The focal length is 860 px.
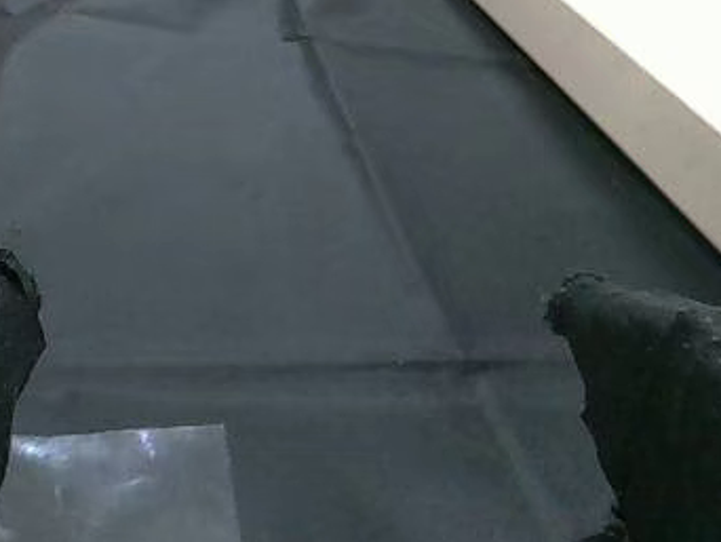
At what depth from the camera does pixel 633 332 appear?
9.4 centimetres

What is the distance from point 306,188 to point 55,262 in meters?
0.10

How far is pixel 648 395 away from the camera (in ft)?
0.30

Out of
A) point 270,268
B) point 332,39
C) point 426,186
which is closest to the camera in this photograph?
point 270,268

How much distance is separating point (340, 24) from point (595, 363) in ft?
1.16

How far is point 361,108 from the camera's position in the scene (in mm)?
362

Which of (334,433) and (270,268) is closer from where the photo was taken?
(334,433)

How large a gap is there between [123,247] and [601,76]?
0.820ft

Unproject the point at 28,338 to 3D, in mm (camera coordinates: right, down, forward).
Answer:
(-39, 8, 98)

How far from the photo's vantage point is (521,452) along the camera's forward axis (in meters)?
0.24

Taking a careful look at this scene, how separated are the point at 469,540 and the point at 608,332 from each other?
12.5 cm

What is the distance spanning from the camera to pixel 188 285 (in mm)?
252

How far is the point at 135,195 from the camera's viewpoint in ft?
0.92

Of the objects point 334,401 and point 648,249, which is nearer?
point 334,401

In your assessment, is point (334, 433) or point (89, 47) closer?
point (334, 433)

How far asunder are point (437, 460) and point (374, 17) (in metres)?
0.28

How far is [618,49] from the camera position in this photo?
0.40m

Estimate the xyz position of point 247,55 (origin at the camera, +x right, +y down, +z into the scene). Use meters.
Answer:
(-0.050, -0.096, 0.376)

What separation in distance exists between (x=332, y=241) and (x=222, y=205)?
0.04m

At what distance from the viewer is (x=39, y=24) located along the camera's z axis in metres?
0.35

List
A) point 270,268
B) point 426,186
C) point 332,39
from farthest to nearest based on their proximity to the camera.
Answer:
point 332,39 → point 426,186 → point 270,268

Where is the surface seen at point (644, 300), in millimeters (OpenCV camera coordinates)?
(29, 3, 95)

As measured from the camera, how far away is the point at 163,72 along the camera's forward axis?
0.35m
